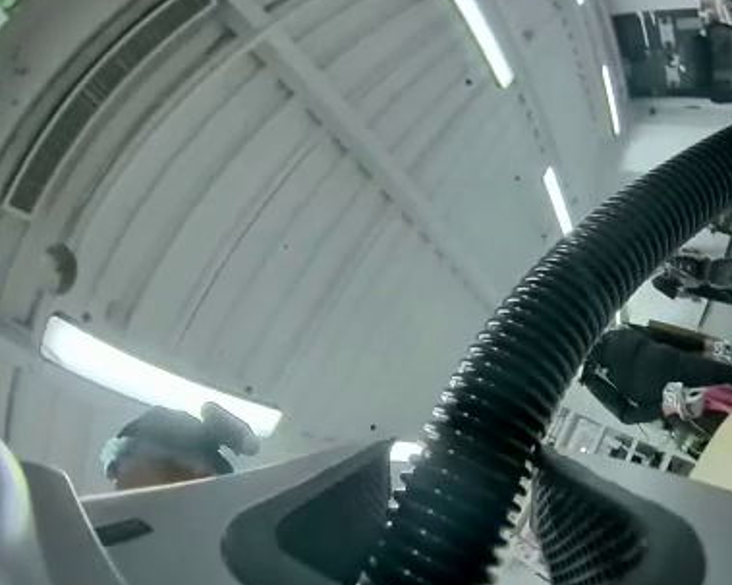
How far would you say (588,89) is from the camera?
3199mm

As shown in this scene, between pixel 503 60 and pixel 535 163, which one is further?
pixel 535 163

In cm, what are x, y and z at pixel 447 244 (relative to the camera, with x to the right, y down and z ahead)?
(63.1, -39.4, 225.7)

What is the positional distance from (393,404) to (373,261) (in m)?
1.292

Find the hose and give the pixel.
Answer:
(619,251)

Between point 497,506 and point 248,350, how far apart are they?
1924mm

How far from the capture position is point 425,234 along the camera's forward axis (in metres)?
2.304

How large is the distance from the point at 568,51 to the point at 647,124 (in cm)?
202.6

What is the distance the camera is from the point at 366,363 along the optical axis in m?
2.291

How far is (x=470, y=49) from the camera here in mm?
2067

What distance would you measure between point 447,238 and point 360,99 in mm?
1174

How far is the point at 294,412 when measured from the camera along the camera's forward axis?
2.061 meters

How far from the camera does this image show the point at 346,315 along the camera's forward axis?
2127 mm

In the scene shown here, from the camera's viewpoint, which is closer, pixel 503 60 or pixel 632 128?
pixel 503 60

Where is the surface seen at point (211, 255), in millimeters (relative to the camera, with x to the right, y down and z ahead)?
(-849, -200, 1613)

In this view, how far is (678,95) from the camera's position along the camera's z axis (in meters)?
2.707

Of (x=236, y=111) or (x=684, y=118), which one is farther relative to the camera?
(x=684, y=118)

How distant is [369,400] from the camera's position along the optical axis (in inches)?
93.77
